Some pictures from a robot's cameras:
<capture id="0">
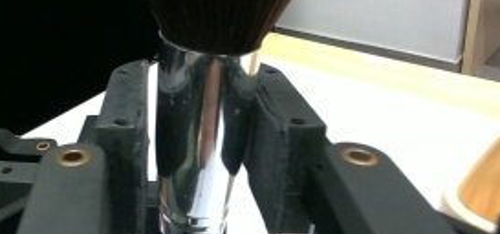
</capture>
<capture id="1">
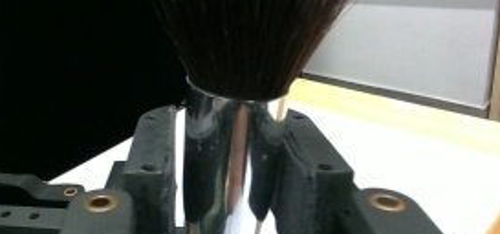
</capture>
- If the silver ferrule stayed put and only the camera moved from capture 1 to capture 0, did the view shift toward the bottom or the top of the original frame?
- The bottom
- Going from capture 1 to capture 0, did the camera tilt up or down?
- Down
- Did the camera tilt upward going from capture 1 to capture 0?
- No
